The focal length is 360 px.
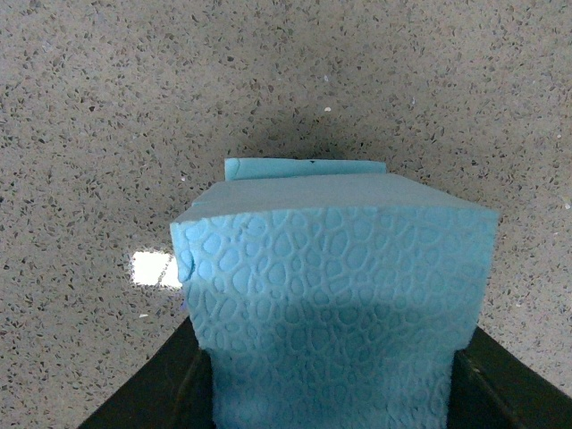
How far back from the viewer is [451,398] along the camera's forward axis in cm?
7.1

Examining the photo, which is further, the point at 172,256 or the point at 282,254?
the point at 172,256

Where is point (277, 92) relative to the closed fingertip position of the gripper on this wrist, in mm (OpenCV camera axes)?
(-14, -84, 81)

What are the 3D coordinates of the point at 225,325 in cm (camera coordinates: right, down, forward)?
(-1.2, 2.1, 6.9)

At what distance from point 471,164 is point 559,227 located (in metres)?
0.068

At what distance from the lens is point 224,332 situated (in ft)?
0.231

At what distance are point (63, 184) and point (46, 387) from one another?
0.351 ft

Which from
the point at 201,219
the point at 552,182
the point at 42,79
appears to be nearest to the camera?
the point at 201,219

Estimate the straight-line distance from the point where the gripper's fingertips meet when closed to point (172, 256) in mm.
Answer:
109

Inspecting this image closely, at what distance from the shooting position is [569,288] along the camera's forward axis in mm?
212

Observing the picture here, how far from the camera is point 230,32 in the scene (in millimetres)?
178

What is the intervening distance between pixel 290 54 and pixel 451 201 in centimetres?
14.1

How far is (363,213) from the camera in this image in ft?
0.217

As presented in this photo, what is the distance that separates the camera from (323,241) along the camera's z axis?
0.066 meters

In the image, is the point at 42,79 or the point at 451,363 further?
the point at 42,79

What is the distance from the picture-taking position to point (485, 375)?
2.53 inches

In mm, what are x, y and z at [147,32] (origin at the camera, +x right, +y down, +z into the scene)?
(-68, -92, 174)

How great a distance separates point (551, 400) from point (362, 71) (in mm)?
167

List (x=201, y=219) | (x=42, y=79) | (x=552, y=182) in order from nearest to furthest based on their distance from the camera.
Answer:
(x=201, y=219), (x=42, y=79), (x=552, y=182)

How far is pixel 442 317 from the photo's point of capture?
2.74 inches

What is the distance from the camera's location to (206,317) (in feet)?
0.227

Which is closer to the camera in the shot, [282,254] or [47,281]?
[282,254]

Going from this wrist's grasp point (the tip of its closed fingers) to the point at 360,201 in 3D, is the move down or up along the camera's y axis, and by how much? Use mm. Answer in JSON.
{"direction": "up", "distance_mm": 22}

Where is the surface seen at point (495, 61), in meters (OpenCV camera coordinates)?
(0.115, -0.087, 0.194)

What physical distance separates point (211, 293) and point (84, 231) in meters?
0.142

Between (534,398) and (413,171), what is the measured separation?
0.148 m

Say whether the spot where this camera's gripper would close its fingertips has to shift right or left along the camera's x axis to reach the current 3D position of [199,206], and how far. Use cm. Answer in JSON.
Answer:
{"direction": "left", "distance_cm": 2.8}
